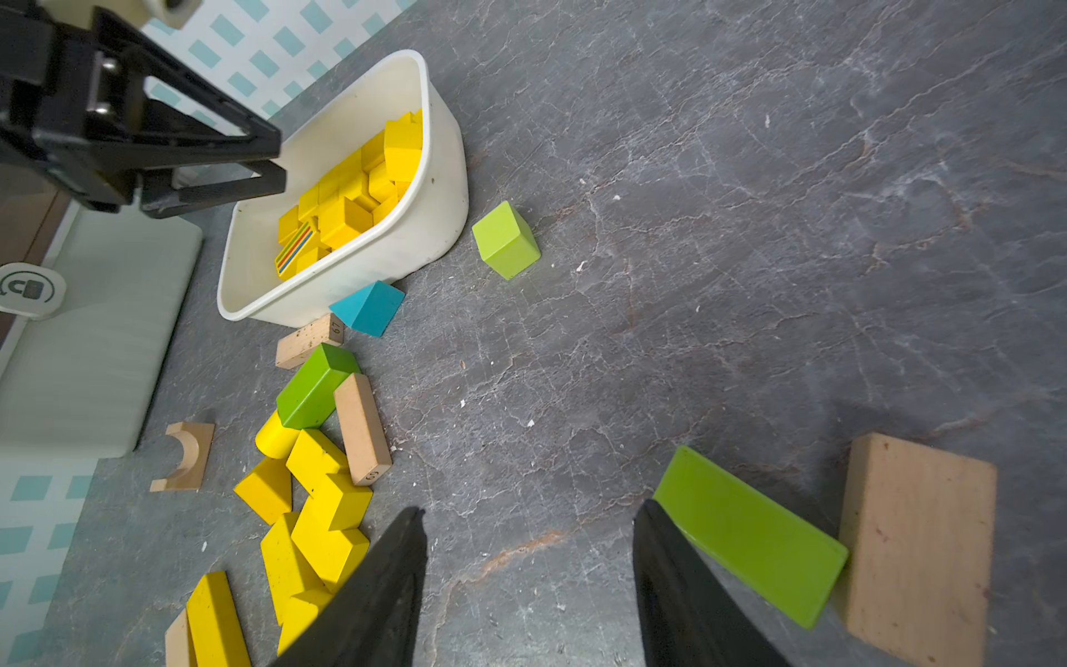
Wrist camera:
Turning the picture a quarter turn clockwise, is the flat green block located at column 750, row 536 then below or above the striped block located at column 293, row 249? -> Below.
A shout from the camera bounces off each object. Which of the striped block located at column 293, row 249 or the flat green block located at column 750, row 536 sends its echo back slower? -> The striped block.
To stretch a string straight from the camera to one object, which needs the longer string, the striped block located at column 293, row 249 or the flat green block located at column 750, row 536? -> The striped block.
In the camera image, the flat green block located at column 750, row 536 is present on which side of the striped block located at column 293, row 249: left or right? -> Right.
